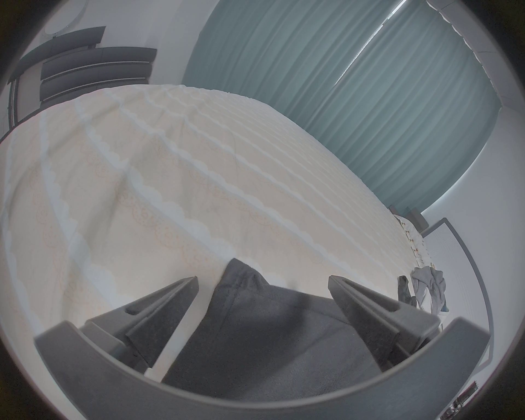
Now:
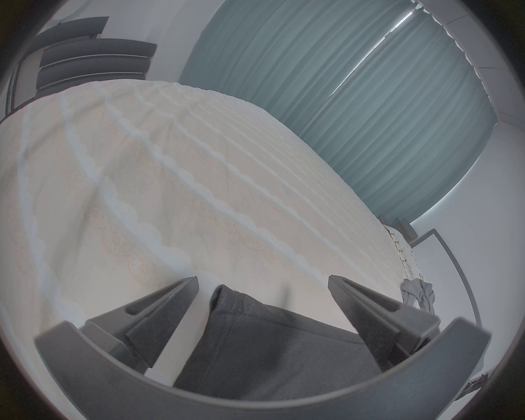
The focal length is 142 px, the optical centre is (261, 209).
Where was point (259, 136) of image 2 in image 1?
[264, 130]
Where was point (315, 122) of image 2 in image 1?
[319, 115]
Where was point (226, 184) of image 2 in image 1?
[236, 171]
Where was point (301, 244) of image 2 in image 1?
[306, 223]
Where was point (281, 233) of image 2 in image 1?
[287, 213]
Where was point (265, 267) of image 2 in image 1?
[273, 240]
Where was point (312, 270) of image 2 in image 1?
[317, 246]
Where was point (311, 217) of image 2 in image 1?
[316, 201]
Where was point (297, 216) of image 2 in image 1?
[303, 200]
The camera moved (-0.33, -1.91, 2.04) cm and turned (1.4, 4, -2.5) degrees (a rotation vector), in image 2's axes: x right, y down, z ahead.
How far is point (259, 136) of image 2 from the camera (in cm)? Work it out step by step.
Match in image 1: (264, 130)
Lens distortion: too large to triangulate
Estimated depth: about 38.7 cm
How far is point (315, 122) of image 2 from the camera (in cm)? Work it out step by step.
Match in image 1: (319, 115)
Lens distortion: too large to triangulate
Estimated depth: about 113.2 cm
